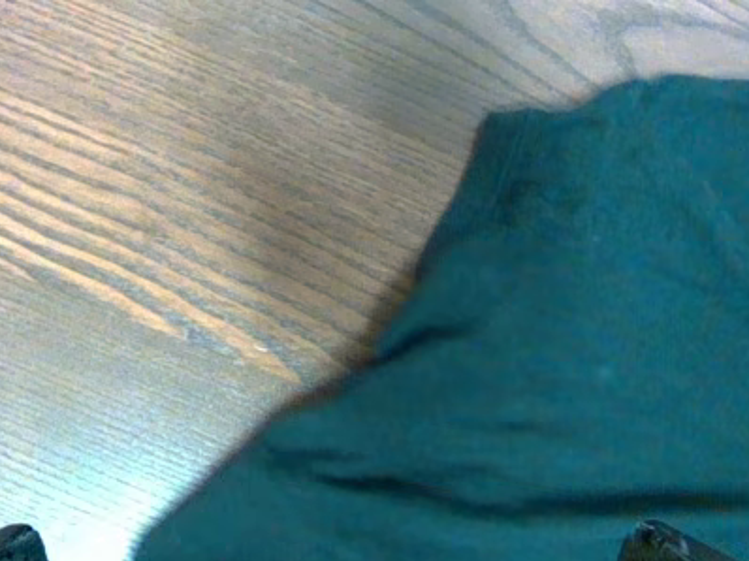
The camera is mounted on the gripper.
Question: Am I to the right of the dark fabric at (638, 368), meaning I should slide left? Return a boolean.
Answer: False

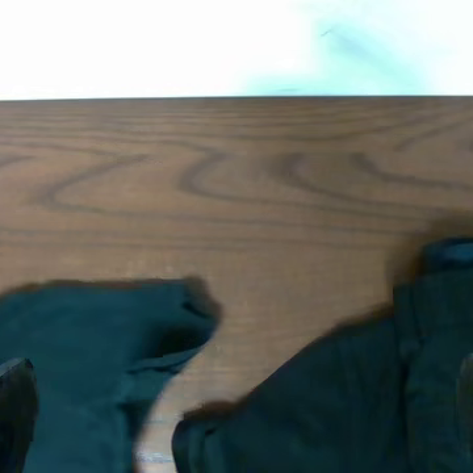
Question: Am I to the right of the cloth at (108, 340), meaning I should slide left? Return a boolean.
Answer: True

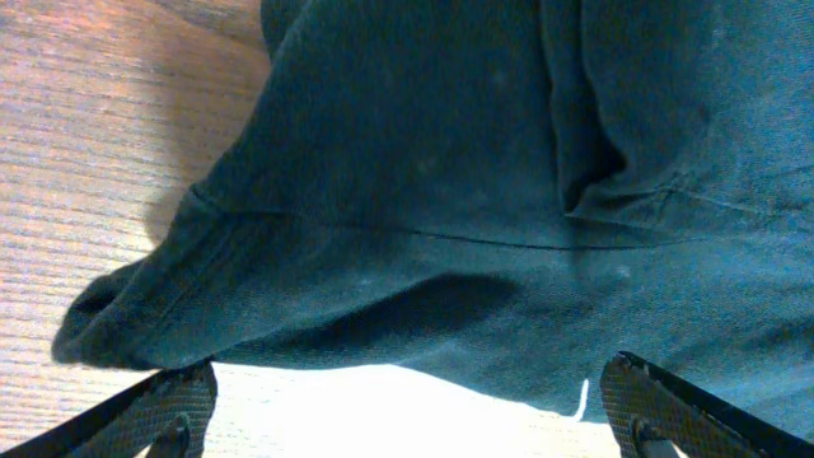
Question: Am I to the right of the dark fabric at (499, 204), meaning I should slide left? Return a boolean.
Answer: False

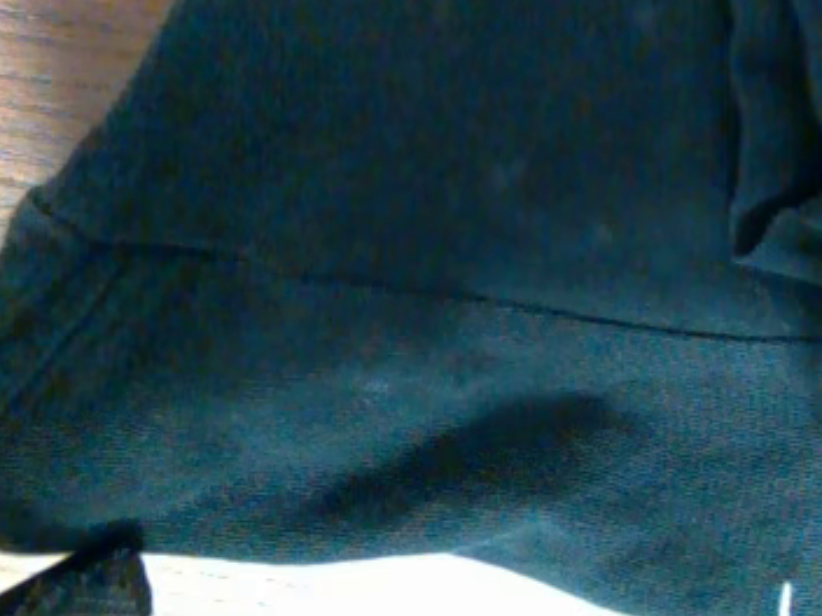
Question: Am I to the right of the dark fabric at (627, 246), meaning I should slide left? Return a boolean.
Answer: False

